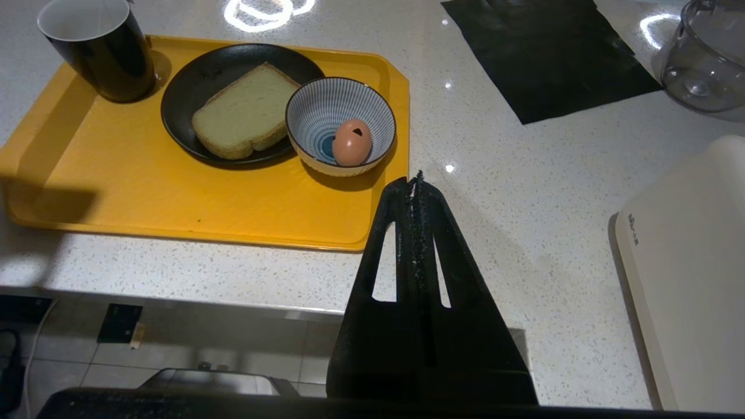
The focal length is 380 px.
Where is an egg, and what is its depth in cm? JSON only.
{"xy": [353, 138], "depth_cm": 36.2}
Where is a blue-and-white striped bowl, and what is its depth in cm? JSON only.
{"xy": [334, 99], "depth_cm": 39.6}
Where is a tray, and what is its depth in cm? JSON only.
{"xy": [99, 175], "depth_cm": 39.0}
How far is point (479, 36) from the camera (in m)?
0.554
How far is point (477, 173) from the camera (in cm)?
42.1
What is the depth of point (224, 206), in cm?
38.0
